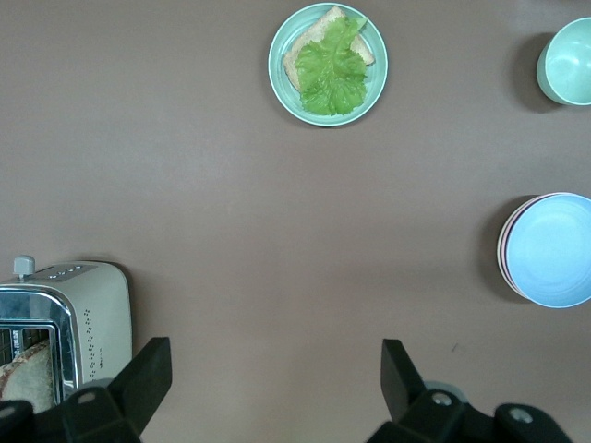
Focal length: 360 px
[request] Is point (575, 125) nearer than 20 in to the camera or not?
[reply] no
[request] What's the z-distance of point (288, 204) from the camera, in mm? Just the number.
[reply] 634
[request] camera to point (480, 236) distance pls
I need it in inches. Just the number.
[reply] 25.5
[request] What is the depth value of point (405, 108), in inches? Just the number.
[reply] 24.4
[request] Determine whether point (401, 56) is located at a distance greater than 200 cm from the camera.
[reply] no
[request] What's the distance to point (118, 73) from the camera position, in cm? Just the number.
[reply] 60.5
